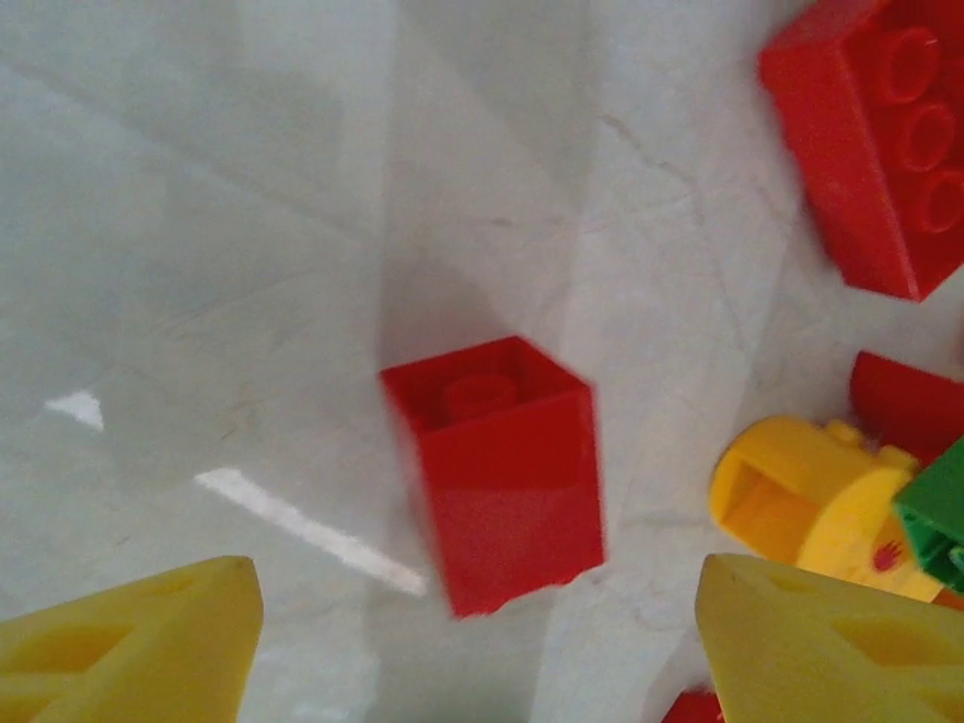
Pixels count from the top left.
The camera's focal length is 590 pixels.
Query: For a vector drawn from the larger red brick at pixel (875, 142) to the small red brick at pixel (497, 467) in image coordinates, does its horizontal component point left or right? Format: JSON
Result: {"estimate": "left"}
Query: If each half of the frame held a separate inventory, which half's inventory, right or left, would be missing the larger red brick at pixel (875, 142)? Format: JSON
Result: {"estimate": "left"}
